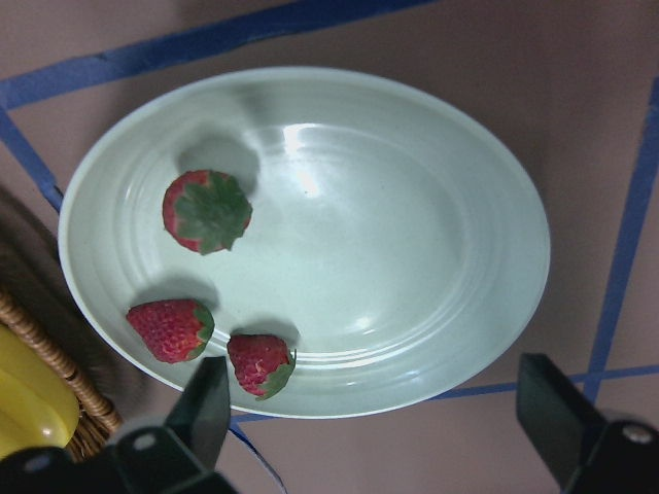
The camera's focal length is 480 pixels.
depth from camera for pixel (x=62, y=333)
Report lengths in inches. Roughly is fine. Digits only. 10
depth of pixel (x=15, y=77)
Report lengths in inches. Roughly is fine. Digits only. 6
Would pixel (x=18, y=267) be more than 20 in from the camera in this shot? no
